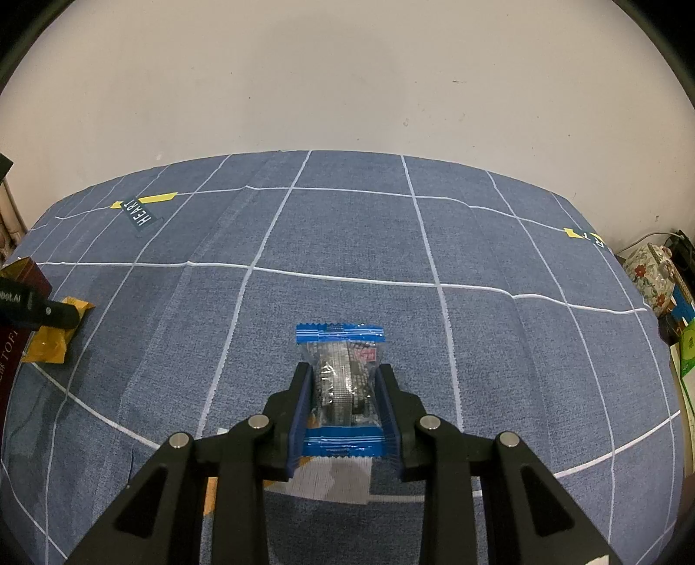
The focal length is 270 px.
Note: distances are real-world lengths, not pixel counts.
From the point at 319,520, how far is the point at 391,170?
335mm

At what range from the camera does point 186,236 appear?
0.207m

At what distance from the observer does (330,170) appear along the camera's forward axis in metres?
0.290

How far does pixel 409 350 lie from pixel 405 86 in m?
0.327

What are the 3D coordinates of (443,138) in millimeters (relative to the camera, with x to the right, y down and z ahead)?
(139, -223, 302)

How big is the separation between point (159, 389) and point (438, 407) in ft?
0.488

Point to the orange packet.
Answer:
(52, 335)

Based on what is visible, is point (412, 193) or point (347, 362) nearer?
point (347, 362)

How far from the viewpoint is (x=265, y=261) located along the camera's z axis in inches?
7.25

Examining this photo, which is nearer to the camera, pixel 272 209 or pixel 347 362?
pixel 347 362

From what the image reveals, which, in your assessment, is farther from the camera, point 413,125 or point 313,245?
point 413,125

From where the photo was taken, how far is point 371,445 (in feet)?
0.266

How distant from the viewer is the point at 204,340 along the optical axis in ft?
0.460

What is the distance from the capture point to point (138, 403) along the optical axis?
11.0 centimetres

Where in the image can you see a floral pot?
[652,274]

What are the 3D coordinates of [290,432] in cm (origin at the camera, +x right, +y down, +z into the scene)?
(-1.6, 4.0, 7.2)

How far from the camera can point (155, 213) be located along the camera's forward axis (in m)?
0.242

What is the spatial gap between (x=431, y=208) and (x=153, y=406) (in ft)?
0.890

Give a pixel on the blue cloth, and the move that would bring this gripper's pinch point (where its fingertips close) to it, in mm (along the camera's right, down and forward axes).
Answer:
(348, 244), offset (3, -79, 69)

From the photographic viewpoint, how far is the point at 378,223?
8.58 inches
